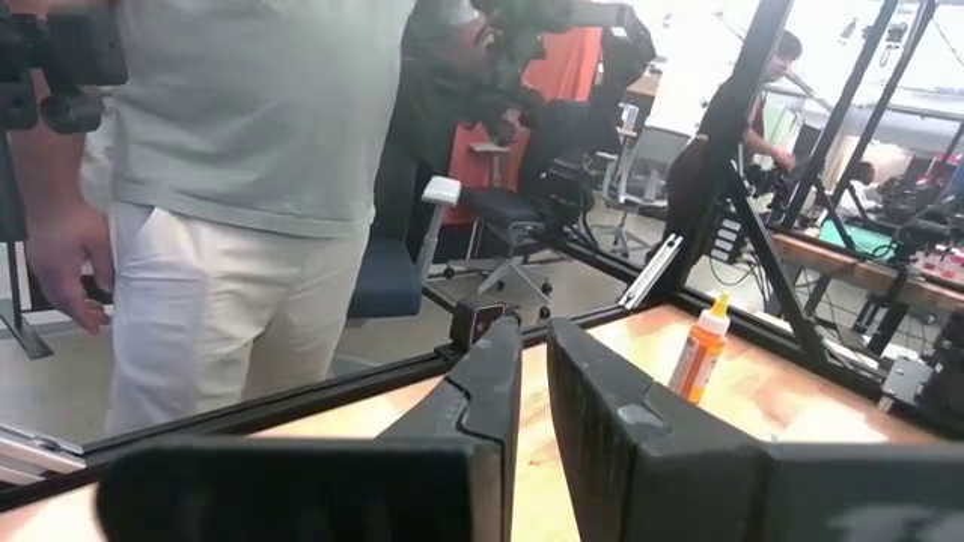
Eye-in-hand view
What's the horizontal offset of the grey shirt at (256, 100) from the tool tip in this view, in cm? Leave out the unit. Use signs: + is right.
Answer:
-21.8
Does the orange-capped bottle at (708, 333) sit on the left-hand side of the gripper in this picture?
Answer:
no
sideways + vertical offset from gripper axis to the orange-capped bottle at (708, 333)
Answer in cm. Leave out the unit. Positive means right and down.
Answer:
(19.4, 15.2)
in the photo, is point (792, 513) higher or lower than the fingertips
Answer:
lower
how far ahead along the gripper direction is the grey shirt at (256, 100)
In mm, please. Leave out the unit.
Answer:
372
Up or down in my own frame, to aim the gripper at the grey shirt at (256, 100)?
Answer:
up
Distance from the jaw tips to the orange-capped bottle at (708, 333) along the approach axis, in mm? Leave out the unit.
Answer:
301
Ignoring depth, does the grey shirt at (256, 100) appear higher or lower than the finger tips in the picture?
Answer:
higher
